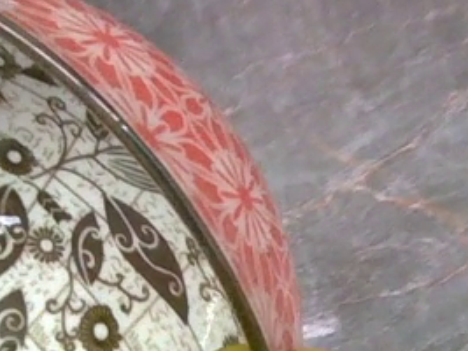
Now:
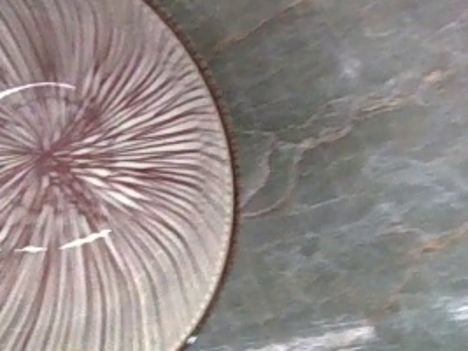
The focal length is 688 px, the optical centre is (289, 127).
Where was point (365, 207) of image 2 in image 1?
hidden
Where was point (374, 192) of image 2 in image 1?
hidden
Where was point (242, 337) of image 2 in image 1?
hidden
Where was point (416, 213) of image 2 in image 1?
hidden
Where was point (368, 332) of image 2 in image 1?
hidden
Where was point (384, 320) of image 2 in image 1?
hidden
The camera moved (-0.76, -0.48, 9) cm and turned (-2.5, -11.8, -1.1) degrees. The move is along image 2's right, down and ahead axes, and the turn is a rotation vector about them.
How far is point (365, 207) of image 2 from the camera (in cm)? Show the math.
Same point in image 1: hidden, so can't triangulate
Estimated depth ≈ 20.9 cm
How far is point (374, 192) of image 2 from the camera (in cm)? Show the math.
Same point in image 1: hidden, so can't triangulate
Estimated depth ≈ 20.8 cm
